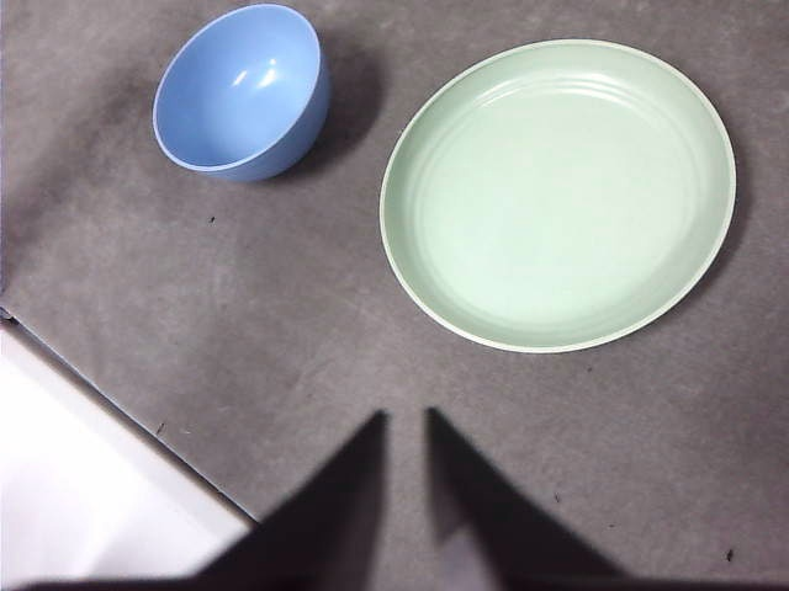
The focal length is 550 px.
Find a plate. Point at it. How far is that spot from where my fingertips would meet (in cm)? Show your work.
Where the fingertips would meet: pixel (408, 427), depth ~ 12.3 cm
Plate: pixel (557, 195), depth ~ 34.6 cm
Ahead = object depth - fingertip depth = 34.6 - 12.3 = 22.3 cm
Right of the fingertips ~ 9.4 cm
Down from the fingertips ~ -9.1 cm
Straight-line distance = sqrt(ahead**2 + right**2 + down**2) = sqrt(22.3**2 + 9.4**2 + (-9.1)**2) = 25.9 cm
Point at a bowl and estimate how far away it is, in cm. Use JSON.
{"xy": [241, 92], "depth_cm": 44.6}
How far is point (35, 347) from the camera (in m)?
0.45
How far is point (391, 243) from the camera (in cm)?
35.3
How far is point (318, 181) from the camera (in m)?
0.42
